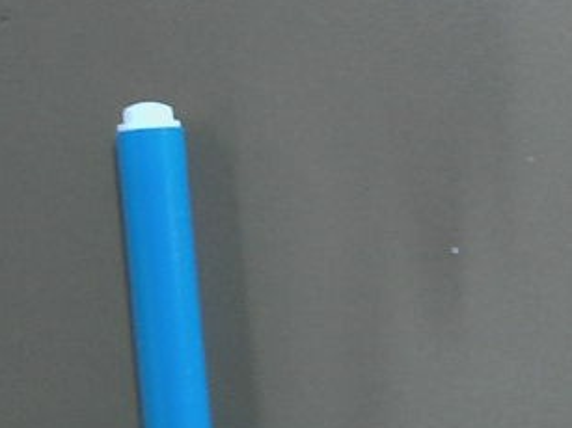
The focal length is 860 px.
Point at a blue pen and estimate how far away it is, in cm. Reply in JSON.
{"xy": [151, 146], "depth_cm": 19.8}
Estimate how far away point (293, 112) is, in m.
0.21
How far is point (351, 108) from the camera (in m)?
0.21
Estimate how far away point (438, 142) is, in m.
0.21
